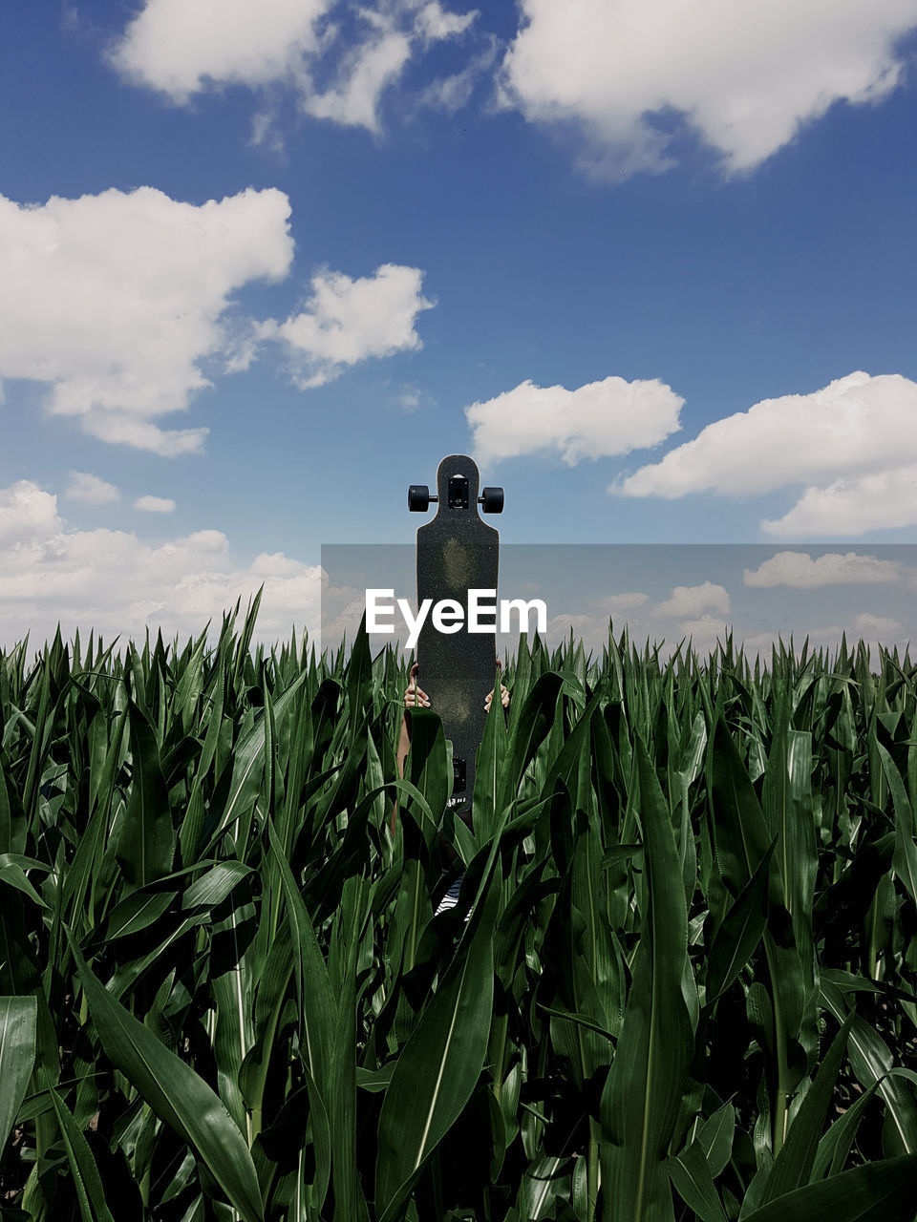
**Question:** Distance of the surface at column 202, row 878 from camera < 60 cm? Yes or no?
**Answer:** No.

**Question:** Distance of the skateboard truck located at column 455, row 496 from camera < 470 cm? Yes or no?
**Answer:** Yes.

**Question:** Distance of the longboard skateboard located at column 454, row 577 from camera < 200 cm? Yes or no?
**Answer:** No.

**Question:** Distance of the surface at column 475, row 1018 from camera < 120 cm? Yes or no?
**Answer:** Yes.

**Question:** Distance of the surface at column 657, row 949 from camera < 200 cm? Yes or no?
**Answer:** Yes.

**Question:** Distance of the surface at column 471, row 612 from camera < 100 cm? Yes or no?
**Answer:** No.

